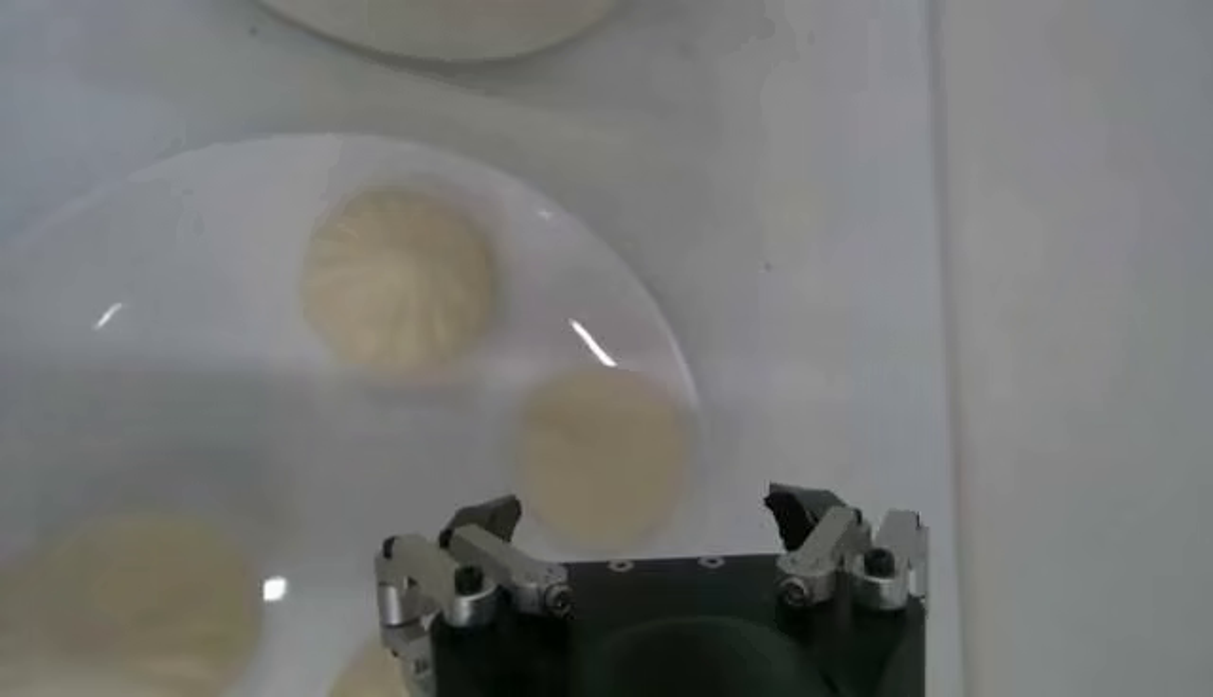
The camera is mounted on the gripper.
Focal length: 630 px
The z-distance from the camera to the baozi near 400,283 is 28.1 centimeters.
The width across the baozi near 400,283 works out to 8.4 centimeters.
